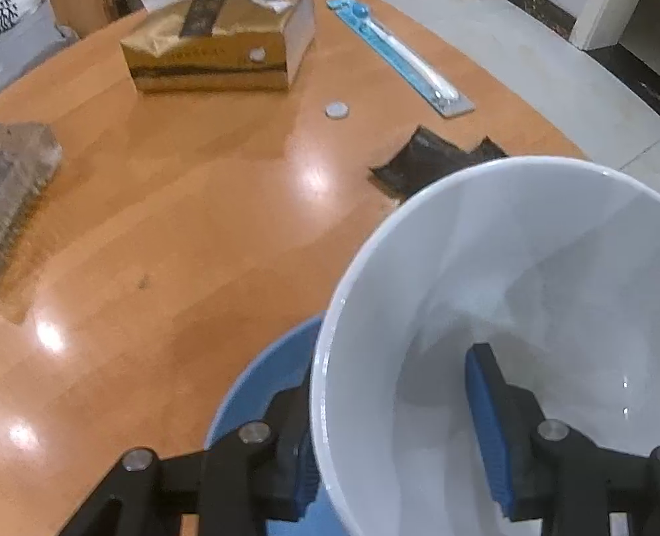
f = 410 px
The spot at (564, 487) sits 5.7cm from the camera.
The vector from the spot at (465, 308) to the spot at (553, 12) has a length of 160.9cm.
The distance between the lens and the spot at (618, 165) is 87.3cm.
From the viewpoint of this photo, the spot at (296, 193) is 27.5cm away.
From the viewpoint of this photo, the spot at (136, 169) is 29.4cm away.
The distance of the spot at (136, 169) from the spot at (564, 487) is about 33.1cm.
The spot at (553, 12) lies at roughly 113.8cm from the camera.
